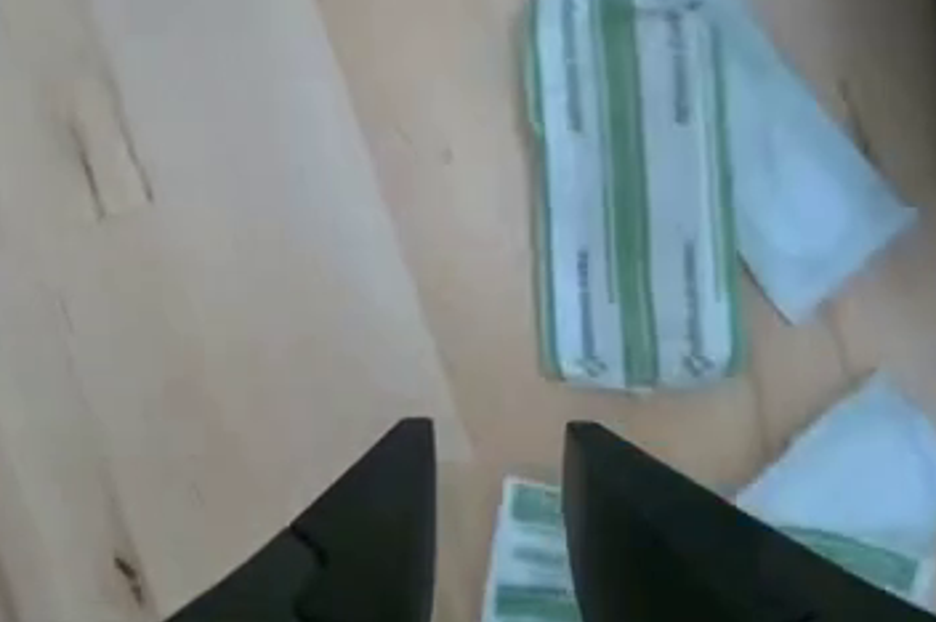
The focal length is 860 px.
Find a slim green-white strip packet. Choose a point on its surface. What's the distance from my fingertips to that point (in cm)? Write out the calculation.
Where the fingertips would meet: pixel (505, 454), depth ≈ 10.9 cm
Slim green-white strip packet: pixel (626, 67), depth ≈ 18.3 cm
Ahead = object depth - fingertip depth = 18.3 - 10.9 = 7.4 cm
Right of the fingertips ≈ 3.3 cm
Down from the fingertips ≈ -7.0 cm
Straight-line distance = sqrt(ahead^2 + right^2 + down^2) = sqrt(7.4^2 + 3.3^2 + (-7.0)^2) = 10.7 cm
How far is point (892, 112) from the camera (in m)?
0.186
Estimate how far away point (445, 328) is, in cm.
18.3
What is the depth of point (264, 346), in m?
0.181
